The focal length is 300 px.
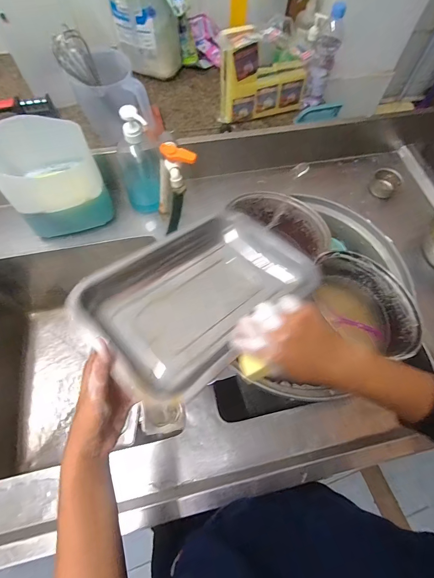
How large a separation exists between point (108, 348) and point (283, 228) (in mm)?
556

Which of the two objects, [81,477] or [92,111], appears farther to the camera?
[92,111]

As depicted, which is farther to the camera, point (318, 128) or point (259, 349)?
point (318, 128)

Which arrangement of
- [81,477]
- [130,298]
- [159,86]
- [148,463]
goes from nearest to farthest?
[81,477] → [130,298] → [148,463] → [159,86]

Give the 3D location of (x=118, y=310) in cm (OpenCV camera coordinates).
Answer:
(-13.1, 2.9, 40.4)

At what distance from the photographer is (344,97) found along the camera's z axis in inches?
41.26

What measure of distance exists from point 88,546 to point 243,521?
0.228 meters

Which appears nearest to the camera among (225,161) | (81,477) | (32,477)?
(81,477)

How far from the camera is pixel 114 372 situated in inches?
12.48

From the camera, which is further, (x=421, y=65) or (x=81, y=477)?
(x=421, y=65)

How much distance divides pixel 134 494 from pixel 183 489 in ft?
0.504

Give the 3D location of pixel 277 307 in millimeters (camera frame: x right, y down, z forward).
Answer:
(65, 20, 327)

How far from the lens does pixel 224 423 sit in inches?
22.27

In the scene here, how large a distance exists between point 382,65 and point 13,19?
3.513 ft

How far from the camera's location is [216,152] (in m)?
0.820

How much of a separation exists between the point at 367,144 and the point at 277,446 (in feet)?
2.697

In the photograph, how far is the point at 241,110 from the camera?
33.43 inches

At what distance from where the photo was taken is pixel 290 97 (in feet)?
2.909

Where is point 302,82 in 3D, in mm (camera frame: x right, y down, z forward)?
(242, -583, 855)

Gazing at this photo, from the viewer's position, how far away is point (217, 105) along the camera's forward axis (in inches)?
36.21

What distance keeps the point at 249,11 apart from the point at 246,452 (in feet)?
3.927

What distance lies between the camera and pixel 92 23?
1011 mm

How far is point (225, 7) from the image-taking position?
3.238 feet
